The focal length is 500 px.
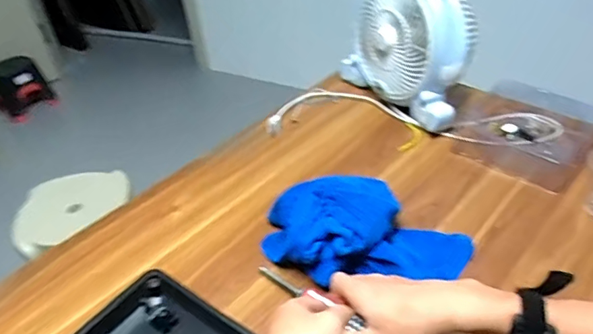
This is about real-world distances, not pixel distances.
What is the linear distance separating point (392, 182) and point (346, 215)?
206 mm

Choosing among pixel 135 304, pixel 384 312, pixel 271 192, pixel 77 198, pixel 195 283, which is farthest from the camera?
pixel 77 198

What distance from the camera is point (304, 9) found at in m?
1.976

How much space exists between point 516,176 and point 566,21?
25.0 centimetres

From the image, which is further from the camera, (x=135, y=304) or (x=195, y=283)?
(x=195, y=283)

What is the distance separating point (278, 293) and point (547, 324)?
0.280 meters

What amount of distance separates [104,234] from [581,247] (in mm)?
616

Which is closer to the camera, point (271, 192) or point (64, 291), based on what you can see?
point (64, 291)

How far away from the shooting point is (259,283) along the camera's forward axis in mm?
589

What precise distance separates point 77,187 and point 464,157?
92.1cm

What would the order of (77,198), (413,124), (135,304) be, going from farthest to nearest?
(77,198) > (413,124) > (135,304)

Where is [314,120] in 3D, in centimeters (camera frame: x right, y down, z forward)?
(3.1, -8.0, 86.1)

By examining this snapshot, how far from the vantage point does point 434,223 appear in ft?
2.172

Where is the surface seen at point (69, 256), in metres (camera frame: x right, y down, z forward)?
(-0.300, 0.119, 0.655)

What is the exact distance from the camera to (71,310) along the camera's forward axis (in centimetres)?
59.6

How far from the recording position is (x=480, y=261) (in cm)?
60.0

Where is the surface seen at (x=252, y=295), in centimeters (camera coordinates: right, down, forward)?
(-5.2, 15.0, 58.0)

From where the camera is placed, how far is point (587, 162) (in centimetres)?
63.9

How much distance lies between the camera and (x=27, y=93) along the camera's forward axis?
2481 millimetres

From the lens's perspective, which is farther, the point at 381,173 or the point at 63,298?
the point at 381,173

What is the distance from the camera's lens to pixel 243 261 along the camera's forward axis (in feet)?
2.039

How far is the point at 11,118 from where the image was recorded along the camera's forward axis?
248.8 centimetres

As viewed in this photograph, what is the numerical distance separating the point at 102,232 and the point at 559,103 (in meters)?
0.727
